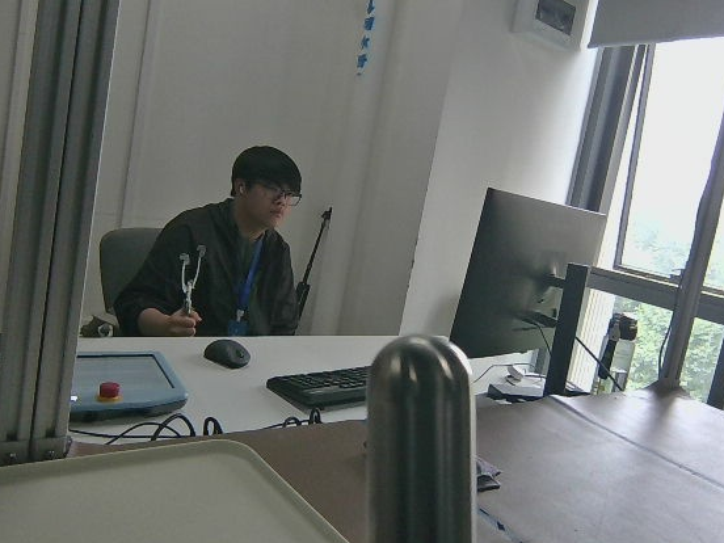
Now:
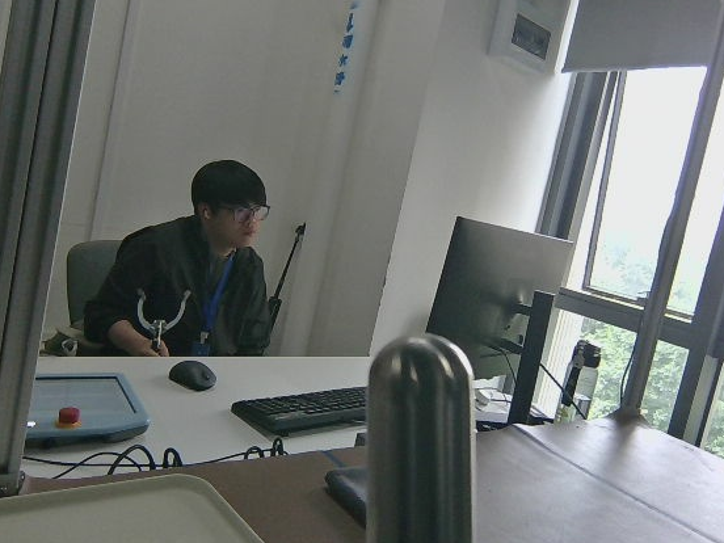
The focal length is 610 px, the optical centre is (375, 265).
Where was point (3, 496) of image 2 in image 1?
[52, 459]
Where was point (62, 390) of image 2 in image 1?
[102, 367]
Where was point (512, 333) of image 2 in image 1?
[545, 307]
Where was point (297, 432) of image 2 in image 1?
[331, 406]
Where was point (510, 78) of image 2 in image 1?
[536, 54]
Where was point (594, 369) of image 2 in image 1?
[631, 341]
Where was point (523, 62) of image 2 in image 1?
[548, 38]
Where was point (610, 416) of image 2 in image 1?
[649, 388]
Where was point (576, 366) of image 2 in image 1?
[612, 339]
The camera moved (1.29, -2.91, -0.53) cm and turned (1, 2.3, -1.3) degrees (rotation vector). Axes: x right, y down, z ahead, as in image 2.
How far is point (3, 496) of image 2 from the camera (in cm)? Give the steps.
Same point in image 1: (52, 459)
Lens distortion: small
Corrected for the turn = (52, 459) rotated by (-1, -2.3, 1.3) degrees = (13, 467)
Shift in y = 467 − 496 = -29 px
Pixels from centre = 467 − 265 = 202 px
Depth = (focal length × move down − pixels from centre × move ahead) ÷ shift = (610 × (-2.91) − 202 × (-0.53)) ÷ (-29) = (-1775.1 − (-107.06)) ÷ (-29) = -1668.04 ÷ (-29) = 57.5 cm
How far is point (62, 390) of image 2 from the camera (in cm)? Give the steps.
Same point in image 1: (102, 367)
Lens distortion: small
Corrected for the turn = (102, 367) rotated by (-1, -2.3, 1.3) degrees = (69, 373)
Shift in y = 373 − 390 = -17 px
Pixels from centre = 373 − 265 = 108 px
Depth = (focal length × move down − pixels from centre × move ahead) ÷ shift = (610 × (-2.91) − 108 × (-0.53)) ÷ (-17) = (-1775.1 − (-57.24)) ÷ (-17) = -1717.86 ÷ (-17) = 101.1 cm
